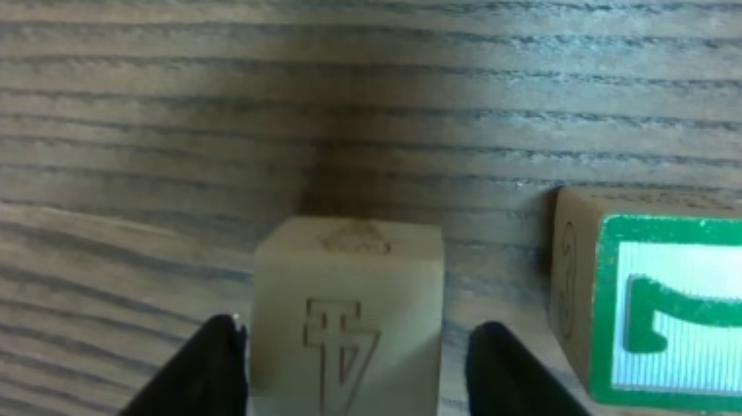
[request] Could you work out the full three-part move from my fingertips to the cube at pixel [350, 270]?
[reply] left by 3 mm; up by 16 mm; back by 0 mm
